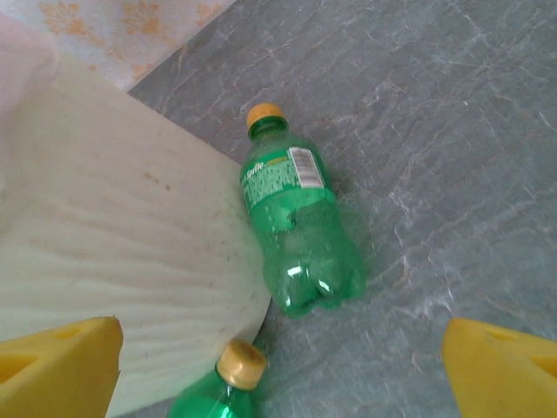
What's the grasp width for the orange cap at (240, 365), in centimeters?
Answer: roughly 3.0 cm
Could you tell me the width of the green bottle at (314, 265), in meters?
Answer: roughly 0.056 m
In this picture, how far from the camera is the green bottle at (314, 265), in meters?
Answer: roughly 0.199 m
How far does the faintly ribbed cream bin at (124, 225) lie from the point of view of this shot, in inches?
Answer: roughly 6.2 in
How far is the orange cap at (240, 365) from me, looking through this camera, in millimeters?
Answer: roughly 218 mm
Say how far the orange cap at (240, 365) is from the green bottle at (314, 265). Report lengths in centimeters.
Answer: roughly 8.4 cm
